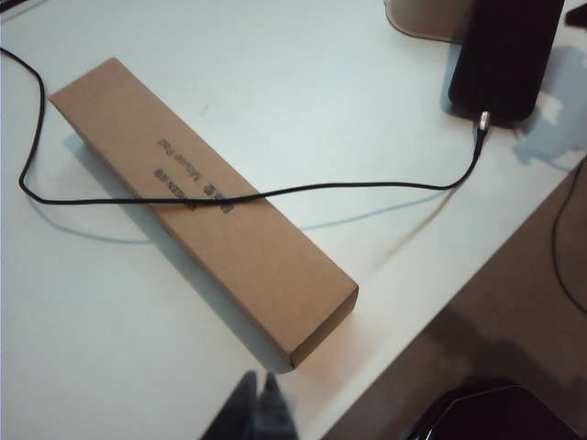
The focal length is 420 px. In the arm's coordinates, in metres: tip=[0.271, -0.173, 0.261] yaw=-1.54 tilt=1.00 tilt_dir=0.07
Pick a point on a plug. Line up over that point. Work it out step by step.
Plug: pixel (483, 122)
Where the gripper would land: (302, 429)
Gap right in the picture: about 0.167 m
Gap up in the picture: about 0.264 m
Picture right, in the arm's axes = (cos(yaw), sin(yaw)) = (cos(-1.54), sin(-1.54)) = (0.031, -1.000)
Picture up, in the arm's axes = (-sin(yaw), cos(yaw)) = (1.000, 0.031)
Move = gap right * picture right + gap up * picture up = 0.167 * (0.031, -1.000) + 0.264 * (1.000, 0.031) = (0.269, -0.159) m
New position = tip + move = (0.271, -0.173) + (0.269, -0.159) = (0.540, -0.332) m
Length of the move = sqrt(0.269^2 + (-0.159)^2) = 0.312 m
Lined up before the move (within 0.02 m)? 0.312 >= 0.02, so no
